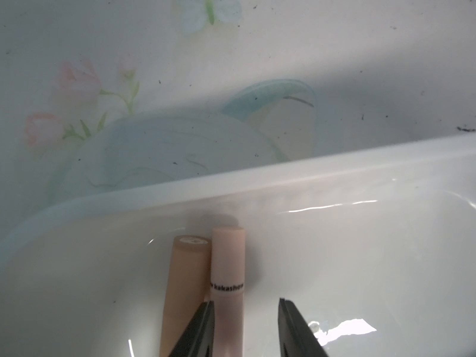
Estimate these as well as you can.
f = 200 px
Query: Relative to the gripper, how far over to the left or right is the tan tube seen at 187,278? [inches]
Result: left: 1.2 inches
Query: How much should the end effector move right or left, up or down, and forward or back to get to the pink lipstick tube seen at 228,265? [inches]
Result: left: 0.4 inches, then up: 0.3 inches, then forward: 0.6 inches
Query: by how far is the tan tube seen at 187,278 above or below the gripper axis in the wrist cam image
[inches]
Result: up: 0.1 inches
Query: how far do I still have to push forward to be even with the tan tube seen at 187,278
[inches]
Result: roughly 0.5 inches
